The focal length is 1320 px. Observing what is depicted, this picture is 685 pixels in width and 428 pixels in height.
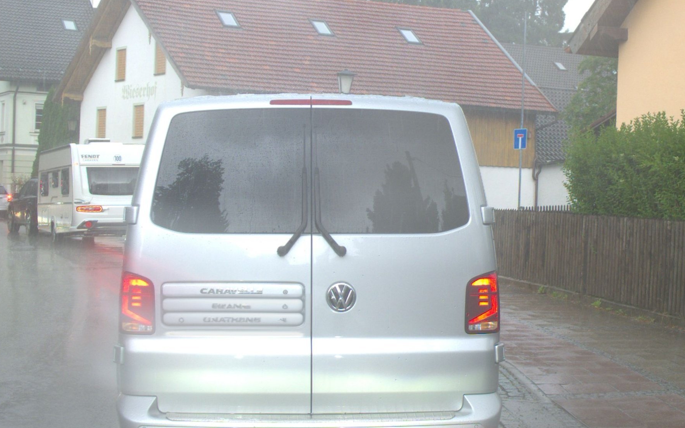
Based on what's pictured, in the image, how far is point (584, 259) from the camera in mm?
16863

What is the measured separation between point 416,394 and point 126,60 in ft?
158

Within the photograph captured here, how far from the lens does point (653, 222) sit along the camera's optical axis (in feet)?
48.0

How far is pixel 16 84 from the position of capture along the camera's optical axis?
70752mm

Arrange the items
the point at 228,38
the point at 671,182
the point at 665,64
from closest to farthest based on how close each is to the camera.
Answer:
the point at 671,182, the point at 665,64, the point at 228,38

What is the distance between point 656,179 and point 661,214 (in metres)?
0.46

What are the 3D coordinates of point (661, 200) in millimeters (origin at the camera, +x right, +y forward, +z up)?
(3588, 14871, 146)

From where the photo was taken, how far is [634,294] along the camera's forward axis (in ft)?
49.9

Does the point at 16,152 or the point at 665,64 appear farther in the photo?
the point at 16,152

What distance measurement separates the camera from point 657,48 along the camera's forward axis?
847 inches

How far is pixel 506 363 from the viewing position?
5.92 m

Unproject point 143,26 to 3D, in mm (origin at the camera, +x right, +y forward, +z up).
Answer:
(-7756, 51447, 7239)

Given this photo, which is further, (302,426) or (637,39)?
(637,39)

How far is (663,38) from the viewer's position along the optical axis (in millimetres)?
21382

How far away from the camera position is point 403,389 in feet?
19.4

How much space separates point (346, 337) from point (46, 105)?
65817 mm

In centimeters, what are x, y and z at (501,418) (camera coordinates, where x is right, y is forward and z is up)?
(70, 587, -90)

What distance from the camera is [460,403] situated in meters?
5.91

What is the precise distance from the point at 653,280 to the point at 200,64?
32.9 metres

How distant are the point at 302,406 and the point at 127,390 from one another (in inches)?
30.8

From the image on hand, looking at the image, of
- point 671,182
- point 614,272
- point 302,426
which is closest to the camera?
point 302,426

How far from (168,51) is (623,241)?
35.8 m
